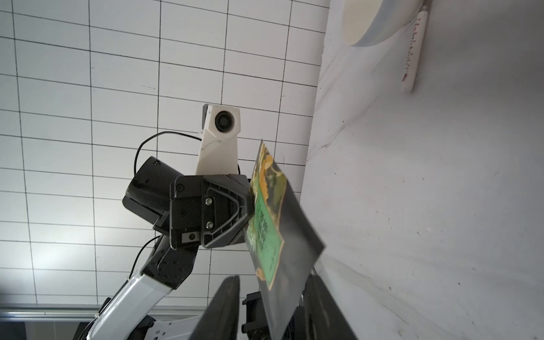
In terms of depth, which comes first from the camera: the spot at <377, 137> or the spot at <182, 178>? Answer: The spot at <182, 178>
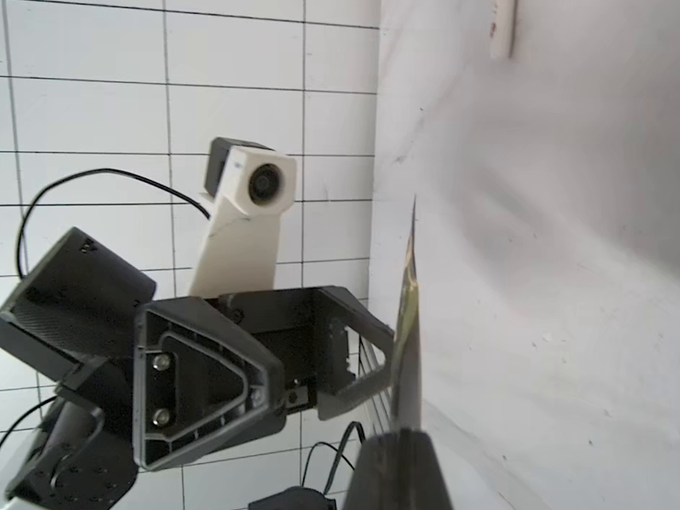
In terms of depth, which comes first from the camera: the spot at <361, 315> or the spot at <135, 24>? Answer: The spot at <361, 315>
